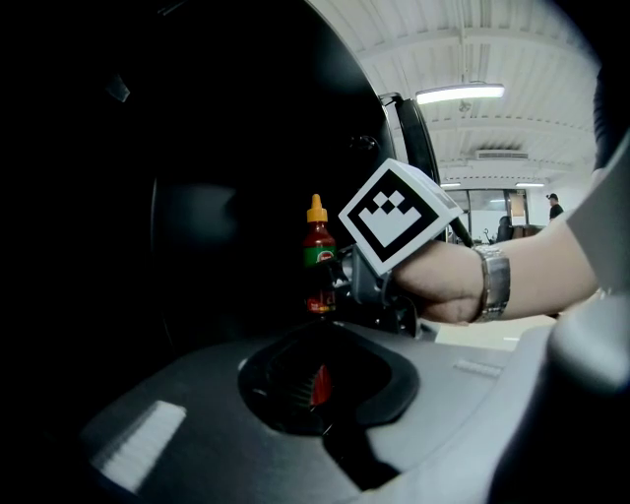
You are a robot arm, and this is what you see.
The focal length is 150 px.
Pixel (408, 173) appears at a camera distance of 3.5 in.
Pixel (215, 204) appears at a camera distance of 10.7 in.
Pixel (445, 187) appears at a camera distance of 139.1 in.
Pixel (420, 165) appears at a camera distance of 7.7 in.
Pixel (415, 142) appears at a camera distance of 7.5 in.
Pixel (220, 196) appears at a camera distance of 11.0 in.
